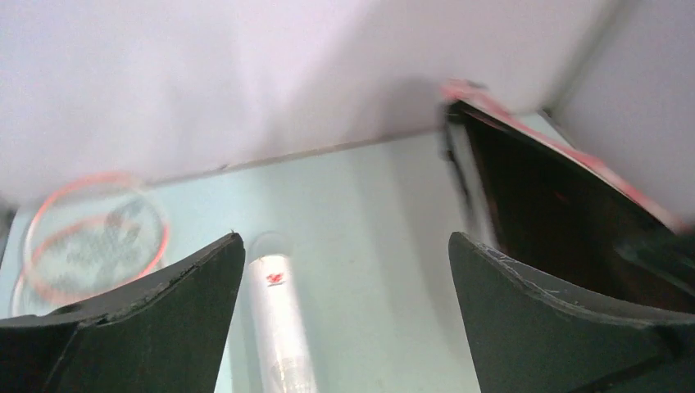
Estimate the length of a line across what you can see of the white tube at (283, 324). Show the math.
Actual span ~ 6.2 cm
Endpoints: (256, 331), (301, 321)
Span in the image = sqrt((301 - 256)**2 + (331 - 321)**2) = 46 px
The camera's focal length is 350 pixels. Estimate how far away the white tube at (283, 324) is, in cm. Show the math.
Distance = focal length * actual span / span in the image = 350 * 6.2 / 46 = 47.2 cm
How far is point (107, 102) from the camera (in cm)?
52.8
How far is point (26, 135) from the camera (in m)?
0.528
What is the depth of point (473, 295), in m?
0.114
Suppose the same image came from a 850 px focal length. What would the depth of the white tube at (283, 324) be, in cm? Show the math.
Distance = focal length * actual span / span in the image = 850 * 6.2 / 46 = 114.6 cm
